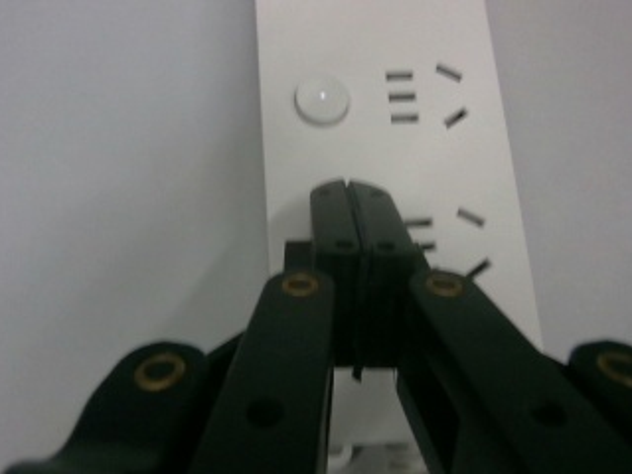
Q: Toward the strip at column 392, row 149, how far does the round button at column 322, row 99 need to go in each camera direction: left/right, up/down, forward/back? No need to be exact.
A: 2 centimetres right, 1 centimetre down, 0 centimetres back
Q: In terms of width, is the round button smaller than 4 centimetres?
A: yes
